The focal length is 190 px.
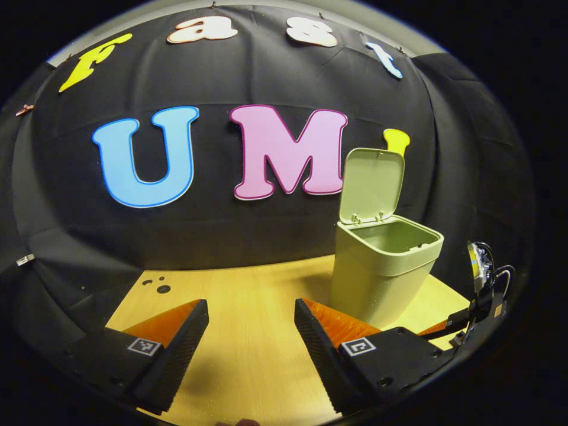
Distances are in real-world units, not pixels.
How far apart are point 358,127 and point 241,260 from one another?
654 millimetres

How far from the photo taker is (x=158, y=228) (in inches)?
19.43

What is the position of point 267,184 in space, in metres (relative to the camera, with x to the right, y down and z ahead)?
(-0.046, -0.092, 0.528)

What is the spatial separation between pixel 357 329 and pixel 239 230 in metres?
0.52

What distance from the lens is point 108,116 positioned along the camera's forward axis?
0.981 ft

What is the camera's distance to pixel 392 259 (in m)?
0.25

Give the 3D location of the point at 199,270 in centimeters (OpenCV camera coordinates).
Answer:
(-31.8, 25.3, 63.9)

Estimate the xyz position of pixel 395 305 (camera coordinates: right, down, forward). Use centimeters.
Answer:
(24.5, 20.9, 29.9)

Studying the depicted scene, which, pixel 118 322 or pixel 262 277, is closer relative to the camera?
pixel 118 322

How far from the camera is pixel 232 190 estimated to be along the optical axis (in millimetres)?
512

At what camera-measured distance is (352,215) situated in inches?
17.40

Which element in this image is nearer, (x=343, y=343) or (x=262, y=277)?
(x=343, y=343)

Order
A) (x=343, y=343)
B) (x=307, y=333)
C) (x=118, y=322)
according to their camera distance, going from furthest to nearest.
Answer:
(x=118, y=322) > (x=307, y=333) > (x=343, y=343)

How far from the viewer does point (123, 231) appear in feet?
1.48

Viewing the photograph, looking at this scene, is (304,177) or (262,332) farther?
(304,177)

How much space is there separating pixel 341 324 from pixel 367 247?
0.754ft

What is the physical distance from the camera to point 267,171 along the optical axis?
0.52m

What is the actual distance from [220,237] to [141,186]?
305 mm

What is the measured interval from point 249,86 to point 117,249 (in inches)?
29.72

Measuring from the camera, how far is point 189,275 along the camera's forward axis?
23.86 inches

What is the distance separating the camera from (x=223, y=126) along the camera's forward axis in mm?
437

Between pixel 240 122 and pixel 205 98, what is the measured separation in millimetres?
130

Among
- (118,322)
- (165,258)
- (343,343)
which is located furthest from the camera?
(165,258)
